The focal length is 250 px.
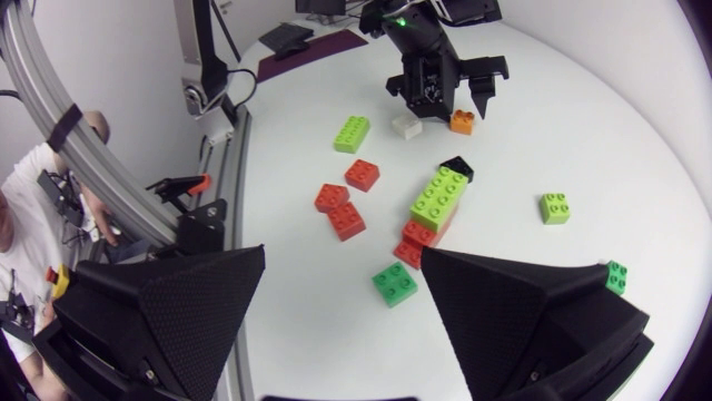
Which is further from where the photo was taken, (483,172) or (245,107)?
(245,107)

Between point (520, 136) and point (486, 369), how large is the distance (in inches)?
14.03

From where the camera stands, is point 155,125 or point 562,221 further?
point 155,125

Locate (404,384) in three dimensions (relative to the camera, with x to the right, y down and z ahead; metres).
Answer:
(0.050, 0.172, 0.167)

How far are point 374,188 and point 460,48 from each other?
493 mm

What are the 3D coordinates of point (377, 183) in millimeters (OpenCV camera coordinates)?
(39, -5, 318)

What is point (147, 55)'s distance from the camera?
125.4cm

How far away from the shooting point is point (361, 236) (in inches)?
10.86

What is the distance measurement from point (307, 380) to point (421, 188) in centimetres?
24.6

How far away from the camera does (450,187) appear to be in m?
0.229

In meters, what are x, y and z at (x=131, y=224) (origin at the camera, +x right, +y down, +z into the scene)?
(-0.202, 0.035, 0.173)

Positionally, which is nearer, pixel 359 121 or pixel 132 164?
pixel 359 121

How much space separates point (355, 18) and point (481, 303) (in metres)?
1.171

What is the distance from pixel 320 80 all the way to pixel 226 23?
2.480 metres

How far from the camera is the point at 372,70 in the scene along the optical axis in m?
0.530

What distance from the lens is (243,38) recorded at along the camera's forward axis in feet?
7.434

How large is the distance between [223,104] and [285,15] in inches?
100.03

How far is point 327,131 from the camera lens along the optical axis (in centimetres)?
41.3

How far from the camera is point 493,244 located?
0.228 meters

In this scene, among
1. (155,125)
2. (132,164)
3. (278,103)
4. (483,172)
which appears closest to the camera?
(483,172)

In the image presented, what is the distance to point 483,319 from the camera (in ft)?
0.200

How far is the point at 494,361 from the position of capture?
0.167ft

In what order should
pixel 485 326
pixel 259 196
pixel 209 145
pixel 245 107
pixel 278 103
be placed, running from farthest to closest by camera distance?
pixel 278 103
pixel 245 107
pixel 209 145
pixel 259 196
pixel 485 326
